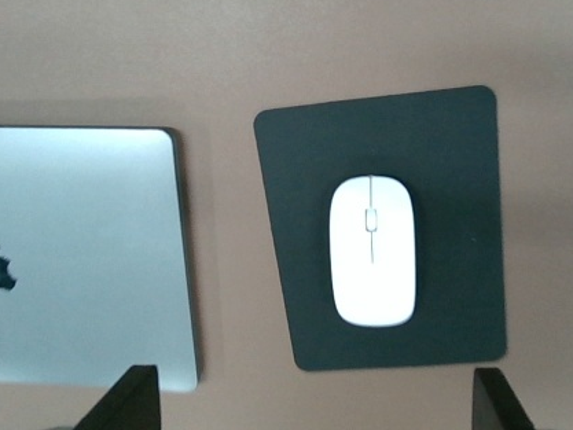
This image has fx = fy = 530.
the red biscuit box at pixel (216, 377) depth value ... red biscuit box not found
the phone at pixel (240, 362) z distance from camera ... not found
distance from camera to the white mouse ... 14.3 inches
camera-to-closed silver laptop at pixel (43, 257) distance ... 16.7 inches
